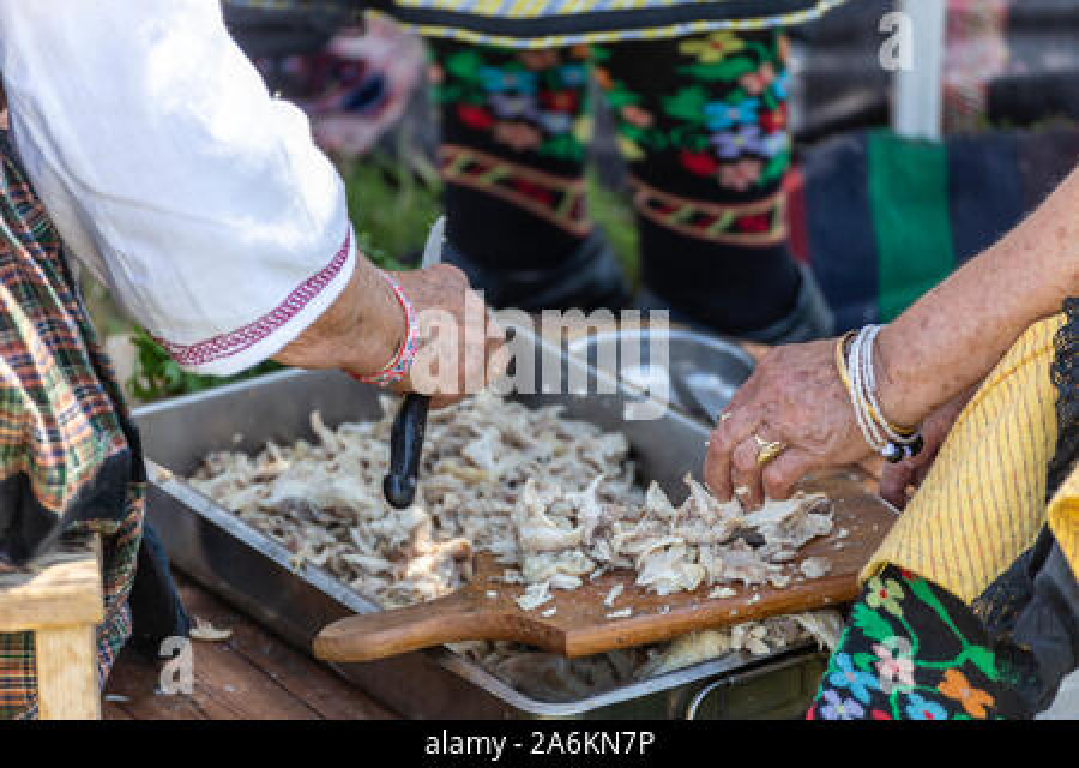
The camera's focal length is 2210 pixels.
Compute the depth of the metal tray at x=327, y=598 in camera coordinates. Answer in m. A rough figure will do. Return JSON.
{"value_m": 1.38}
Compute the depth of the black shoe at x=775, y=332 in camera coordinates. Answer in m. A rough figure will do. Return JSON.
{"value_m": 2.00}
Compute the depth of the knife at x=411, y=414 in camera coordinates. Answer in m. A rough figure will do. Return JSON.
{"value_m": 1.42}
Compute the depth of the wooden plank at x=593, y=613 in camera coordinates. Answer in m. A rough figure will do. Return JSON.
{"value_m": 1.32}
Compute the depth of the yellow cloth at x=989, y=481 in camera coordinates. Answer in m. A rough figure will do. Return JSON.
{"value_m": 1.24}
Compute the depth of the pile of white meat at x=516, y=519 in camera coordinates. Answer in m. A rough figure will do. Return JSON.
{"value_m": 1.41}
